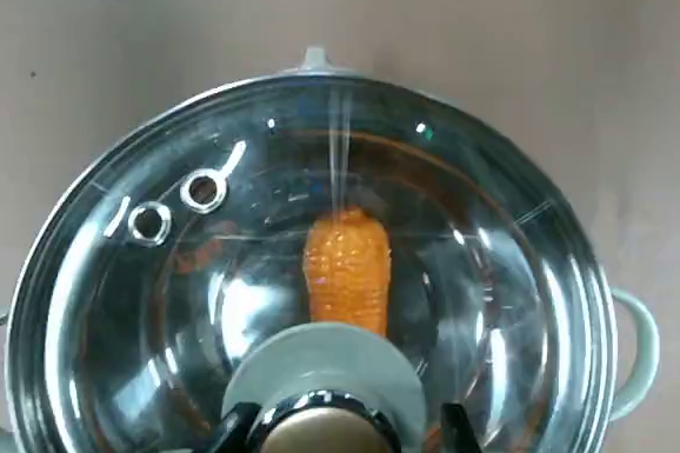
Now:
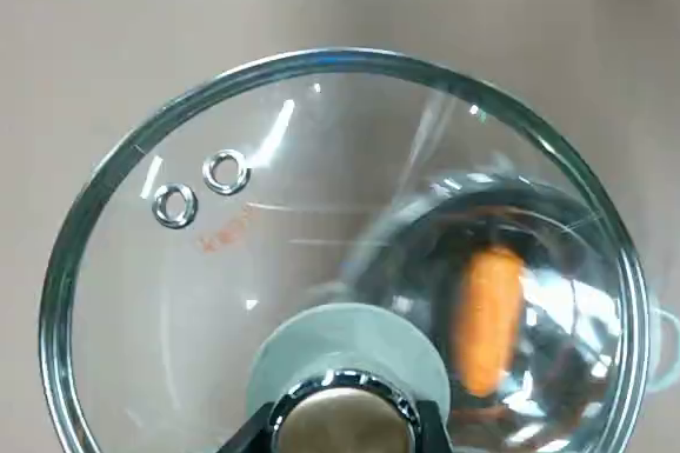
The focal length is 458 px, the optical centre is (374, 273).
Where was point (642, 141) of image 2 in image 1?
[591, 58]
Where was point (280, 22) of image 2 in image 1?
out of view
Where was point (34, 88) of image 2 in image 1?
out of view
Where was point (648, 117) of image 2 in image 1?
[596, 21]
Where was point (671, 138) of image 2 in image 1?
[631, 49]
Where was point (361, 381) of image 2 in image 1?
moved
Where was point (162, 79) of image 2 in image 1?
out of view
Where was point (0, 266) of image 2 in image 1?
out of view
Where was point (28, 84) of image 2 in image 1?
out of view
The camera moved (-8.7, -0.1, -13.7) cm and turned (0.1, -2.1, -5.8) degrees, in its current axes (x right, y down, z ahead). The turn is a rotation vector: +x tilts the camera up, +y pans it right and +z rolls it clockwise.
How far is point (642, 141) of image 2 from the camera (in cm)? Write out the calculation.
Same point in image 1: (591, 58)
Lens distortion: small
Corrected for the turn = (591, 58) rotated by (-0.1, 2.1, 5.8) degrees = (633, 79)
Disparity in y = 79 - 141 = -62 px
Pixels from centre = 79 - 273 = -194 px
Depth = (focal length * move down - pixels from centre * move ahead) / disparity = (458 * (-0.1) - (-194) * (-13.7)) / (-62) = (-45.8 - 2657.8) / (-62) = -2703.6 / (-62) = 43.6 cm
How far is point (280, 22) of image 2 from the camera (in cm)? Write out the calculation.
Same point in image 1: out of view, so can't triangulate
Depth by eye ~ 40.4 cm
